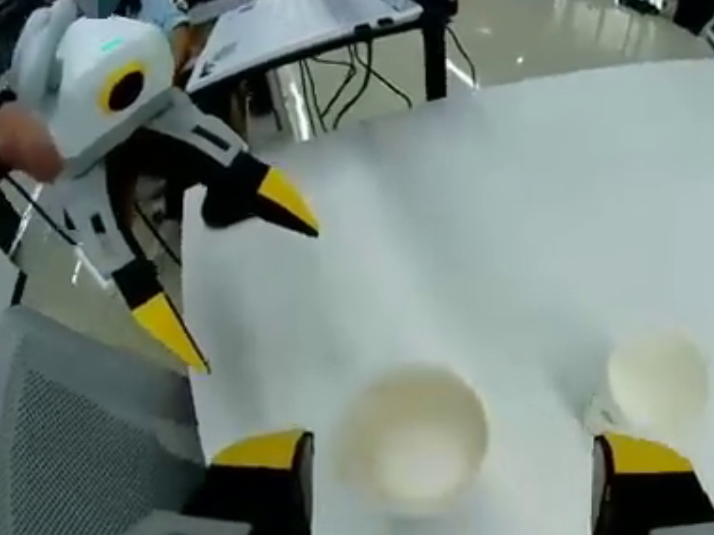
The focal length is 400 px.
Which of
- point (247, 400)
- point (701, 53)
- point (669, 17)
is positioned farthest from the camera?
point (669, 17)

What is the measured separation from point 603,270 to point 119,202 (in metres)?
0.372

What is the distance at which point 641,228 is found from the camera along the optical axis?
1.043 feet

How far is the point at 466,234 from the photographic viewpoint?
0.356 meters

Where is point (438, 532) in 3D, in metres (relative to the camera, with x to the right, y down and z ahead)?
(0.042, 0.175, 0.215)

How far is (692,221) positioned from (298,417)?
0.432 metres

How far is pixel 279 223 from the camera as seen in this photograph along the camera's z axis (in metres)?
0.238

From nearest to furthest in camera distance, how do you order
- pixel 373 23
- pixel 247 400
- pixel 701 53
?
1. pixel 247 400
2. pixel 373 23
3. pixel 701 53

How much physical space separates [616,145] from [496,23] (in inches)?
102.67

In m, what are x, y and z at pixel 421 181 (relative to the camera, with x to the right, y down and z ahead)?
(0.067, -0.091, 0.411)

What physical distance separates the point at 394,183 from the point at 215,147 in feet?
0.773

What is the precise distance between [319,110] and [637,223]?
1.776 meters

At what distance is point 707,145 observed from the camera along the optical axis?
0.371 m

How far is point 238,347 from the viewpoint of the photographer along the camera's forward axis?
33.1 cm

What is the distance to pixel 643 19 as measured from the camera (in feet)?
7.709

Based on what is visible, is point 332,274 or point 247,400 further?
point 332,274

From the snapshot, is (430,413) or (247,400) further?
(247,400)

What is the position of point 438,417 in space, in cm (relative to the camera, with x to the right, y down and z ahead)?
(3.5, 7.0, 17.2)

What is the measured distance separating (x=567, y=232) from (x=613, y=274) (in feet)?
0.199

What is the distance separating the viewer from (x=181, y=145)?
0.690 feet

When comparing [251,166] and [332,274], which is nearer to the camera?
[251,166]

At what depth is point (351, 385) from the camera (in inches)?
11.49

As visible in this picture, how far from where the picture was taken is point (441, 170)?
41.7 cm
